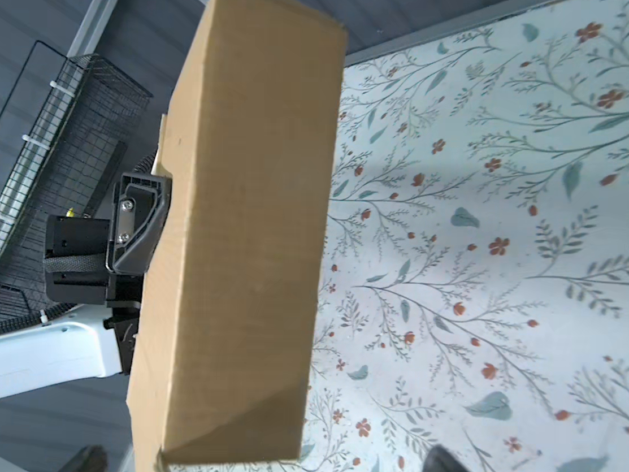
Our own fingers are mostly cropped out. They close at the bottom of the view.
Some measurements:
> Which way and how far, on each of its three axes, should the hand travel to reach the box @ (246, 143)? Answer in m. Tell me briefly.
Estimate: 0.008 m left, 0.061 m up and 0.070 m forward.
